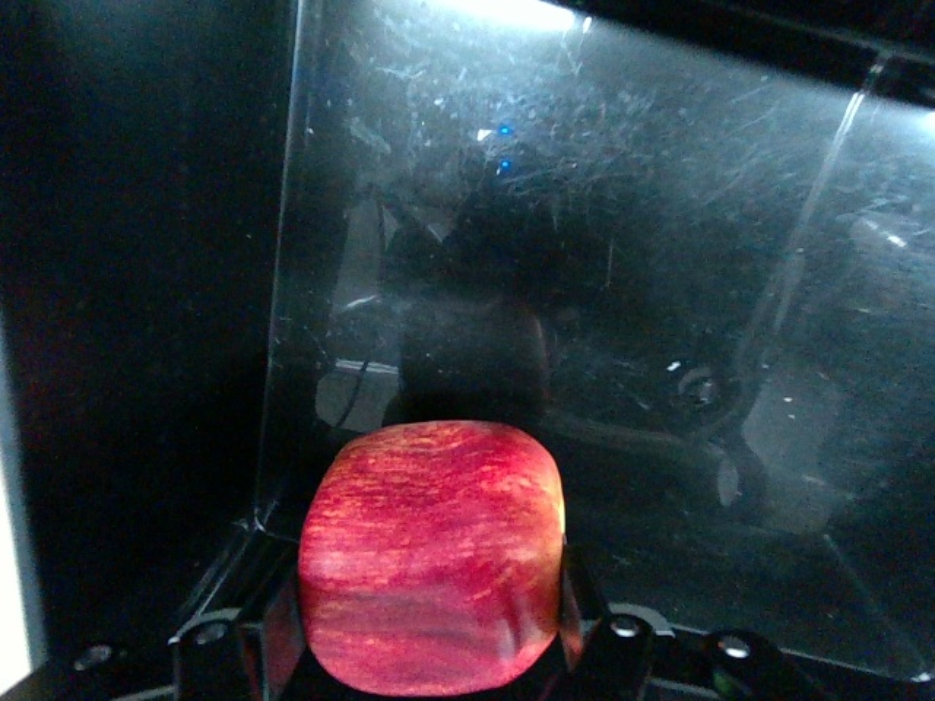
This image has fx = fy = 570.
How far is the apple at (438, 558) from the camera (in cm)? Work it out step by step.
Actual size ~ 6.2 cm
Opposite edges: (298, 558), (561, 558)
Size in the image = 561 - 298 = 263 px
Depth = focal length * actual size / size in the image = 570 * 6.2 / 263 = 13.4 cm
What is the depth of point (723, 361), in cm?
19.0
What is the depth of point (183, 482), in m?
0.165
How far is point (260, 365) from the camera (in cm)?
19.6
